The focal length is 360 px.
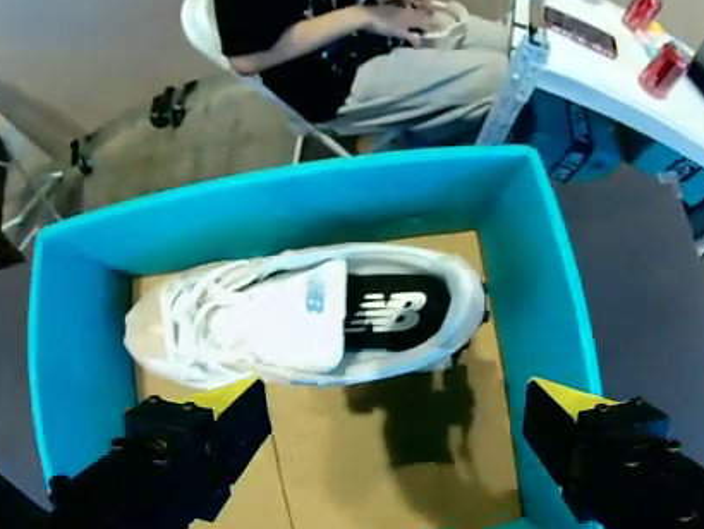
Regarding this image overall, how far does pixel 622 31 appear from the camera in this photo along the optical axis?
1.612 ft

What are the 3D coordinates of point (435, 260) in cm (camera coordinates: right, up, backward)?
(5.2, 0.3, -22.0)

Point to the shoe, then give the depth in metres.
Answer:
(313, 320), 0.206 metres

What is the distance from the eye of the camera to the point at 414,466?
275 mm

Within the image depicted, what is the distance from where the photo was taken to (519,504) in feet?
0.83

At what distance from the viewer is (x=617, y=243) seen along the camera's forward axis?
325mm

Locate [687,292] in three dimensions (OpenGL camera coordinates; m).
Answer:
(0.404, -0.040, -0.297)

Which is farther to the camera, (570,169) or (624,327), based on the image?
(570,169)

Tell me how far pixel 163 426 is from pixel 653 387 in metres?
0.43

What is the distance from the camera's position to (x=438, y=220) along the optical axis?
295mm

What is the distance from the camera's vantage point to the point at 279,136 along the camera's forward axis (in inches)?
50.93

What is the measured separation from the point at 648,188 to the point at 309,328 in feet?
1.45

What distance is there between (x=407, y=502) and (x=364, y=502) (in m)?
0.04

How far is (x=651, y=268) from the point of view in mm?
312

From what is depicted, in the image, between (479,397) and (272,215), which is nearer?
(272,215)

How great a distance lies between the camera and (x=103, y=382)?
0.26m

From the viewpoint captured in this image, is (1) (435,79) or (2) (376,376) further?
(1) (435,79)

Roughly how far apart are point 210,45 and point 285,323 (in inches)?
22.05
